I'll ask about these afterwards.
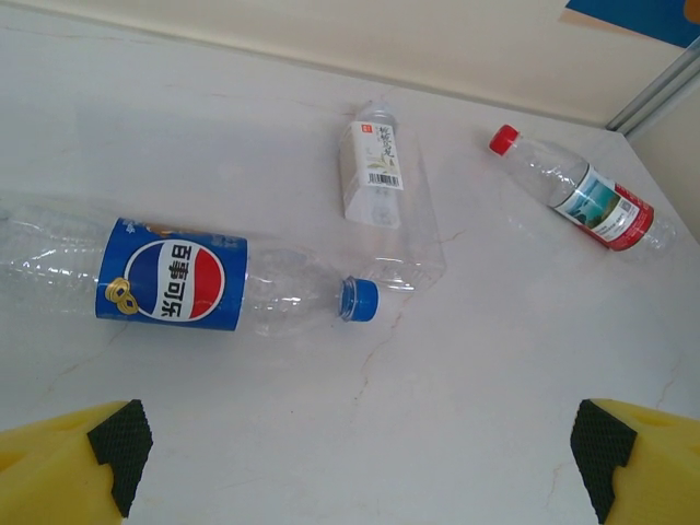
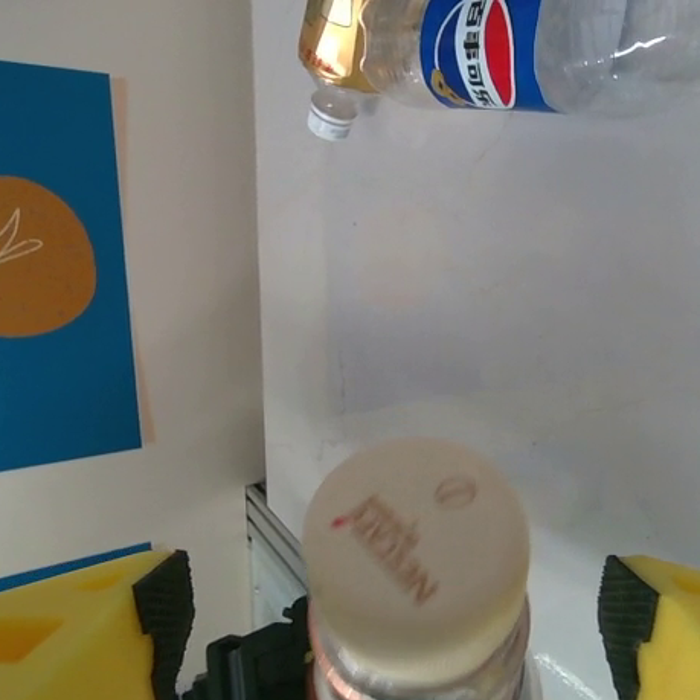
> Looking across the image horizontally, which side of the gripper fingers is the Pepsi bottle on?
right
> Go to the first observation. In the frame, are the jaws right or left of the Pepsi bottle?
right
